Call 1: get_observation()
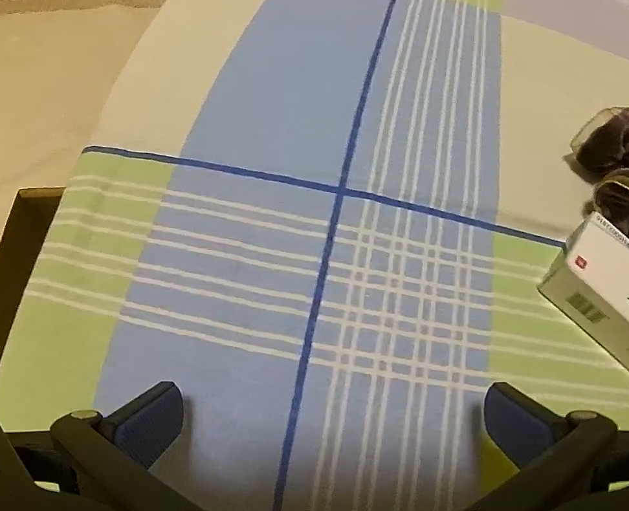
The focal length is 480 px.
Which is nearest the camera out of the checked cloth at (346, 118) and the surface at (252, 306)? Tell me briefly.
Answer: Looks like the surface at (252, 306).
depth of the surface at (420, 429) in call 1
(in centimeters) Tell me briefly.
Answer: Close to 16.7 cm.
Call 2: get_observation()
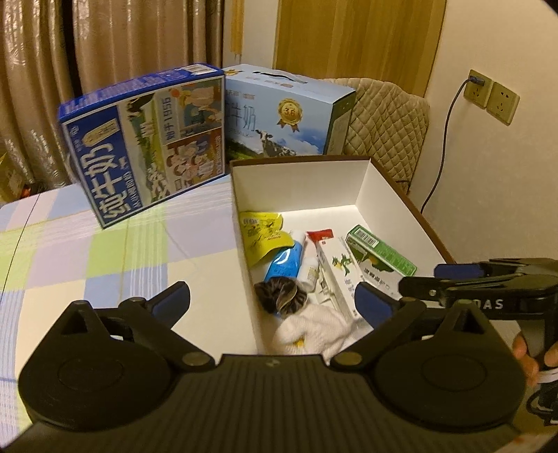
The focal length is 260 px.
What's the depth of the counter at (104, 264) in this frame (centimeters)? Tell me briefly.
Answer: It's 35.8 cm away.
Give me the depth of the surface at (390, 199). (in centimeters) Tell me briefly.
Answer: 38.7 cm, roughly.
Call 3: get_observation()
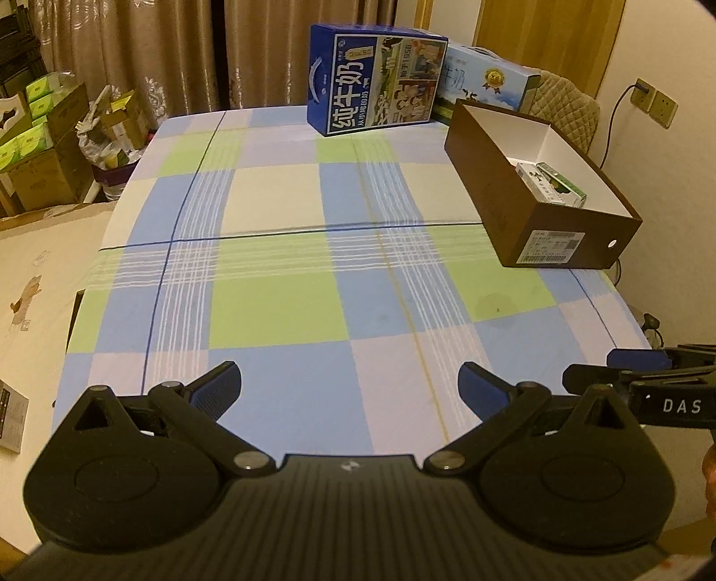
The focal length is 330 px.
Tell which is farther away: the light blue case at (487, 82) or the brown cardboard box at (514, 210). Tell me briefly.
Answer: I'd go with the light blue case.
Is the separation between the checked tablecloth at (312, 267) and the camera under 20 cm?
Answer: Nope
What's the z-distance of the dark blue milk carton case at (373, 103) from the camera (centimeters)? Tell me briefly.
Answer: Depth: 61.5 cm.
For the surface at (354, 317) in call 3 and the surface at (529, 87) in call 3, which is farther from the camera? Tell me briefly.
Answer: The surface at (529, 87) in call 3, it's more distant.
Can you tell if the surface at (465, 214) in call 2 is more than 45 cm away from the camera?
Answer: Yep
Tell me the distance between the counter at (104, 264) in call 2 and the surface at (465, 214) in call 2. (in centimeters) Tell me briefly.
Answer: roughly 88.9 cm
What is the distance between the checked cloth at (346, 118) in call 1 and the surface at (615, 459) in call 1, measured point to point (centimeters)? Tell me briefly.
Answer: Just about 19.1 cm.
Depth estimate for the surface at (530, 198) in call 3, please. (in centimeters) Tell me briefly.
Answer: The depth is 35.9 cm.
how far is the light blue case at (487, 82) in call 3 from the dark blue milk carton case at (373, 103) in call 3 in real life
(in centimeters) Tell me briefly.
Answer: Straight line: 26.4 cm.
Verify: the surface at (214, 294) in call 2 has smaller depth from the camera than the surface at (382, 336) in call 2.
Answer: Nope
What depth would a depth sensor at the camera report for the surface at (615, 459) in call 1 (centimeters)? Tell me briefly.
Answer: It's about 7.8 cm away.
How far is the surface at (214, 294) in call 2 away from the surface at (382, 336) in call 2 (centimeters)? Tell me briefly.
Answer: My estimate is 31.1 cm.
